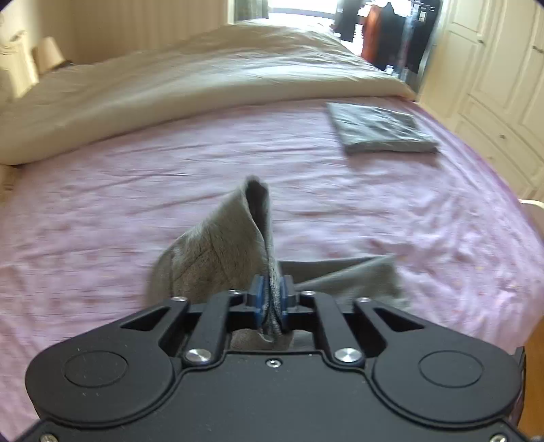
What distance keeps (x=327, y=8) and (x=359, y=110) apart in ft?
7.72

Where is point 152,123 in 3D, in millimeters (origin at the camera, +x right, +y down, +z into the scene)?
(-354, -287, 633)

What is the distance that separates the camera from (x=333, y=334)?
0.07 meters

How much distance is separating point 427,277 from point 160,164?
583 millimetres

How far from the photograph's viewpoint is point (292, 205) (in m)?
0.46

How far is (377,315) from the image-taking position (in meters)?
0.09

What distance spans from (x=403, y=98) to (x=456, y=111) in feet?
3.76

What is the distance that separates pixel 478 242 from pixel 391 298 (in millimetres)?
285

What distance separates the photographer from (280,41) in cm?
95.6

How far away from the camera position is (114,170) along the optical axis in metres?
0.51

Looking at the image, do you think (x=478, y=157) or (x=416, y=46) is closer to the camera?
(x=478, y=157)

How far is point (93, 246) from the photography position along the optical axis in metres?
0.37

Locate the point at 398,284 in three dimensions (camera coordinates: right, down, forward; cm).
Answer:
(19.3, 9.7, 35.4)

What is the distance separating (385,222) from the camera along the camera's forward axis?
0.44 meters

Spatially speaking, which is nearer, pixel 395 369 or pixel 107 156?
pixel 395 369

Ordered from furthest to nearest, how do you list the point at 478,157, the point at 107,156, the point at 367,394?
the point at 478,157 > the point at 107,156 > the point at 367,394

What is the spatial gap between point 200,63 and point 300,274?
0.91 m

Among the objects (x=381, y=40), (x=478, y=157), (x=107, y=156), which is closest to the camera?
(x=107, y=156)

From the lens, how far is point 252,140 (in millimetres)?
586

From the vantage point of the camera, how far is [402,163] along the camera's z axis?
0.57 metres

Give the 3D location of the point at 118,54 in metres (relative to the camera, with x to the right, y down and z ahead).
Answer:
(-1.372, -1.474, 1.536)

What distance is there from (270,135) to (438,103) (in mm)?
1938
